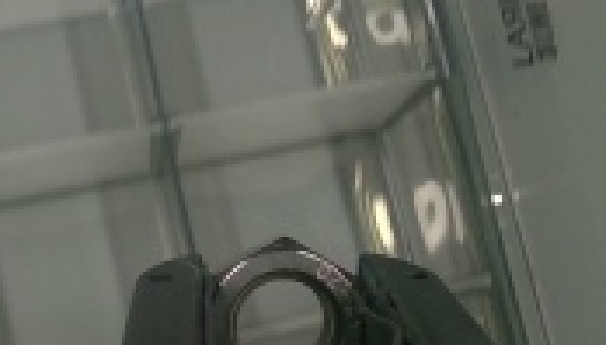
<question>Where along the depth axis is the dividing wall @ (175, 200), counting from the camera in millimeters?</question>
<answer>about 202 mm</answer>
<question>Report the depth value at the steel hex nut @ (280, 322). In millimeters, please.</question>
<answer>about 198 mm</answer>
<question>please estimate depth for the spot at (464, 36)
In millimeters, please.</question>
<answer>about 210 mm</answer>
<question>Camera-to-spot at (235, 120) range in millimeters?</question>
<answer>about 173 mm</answer>
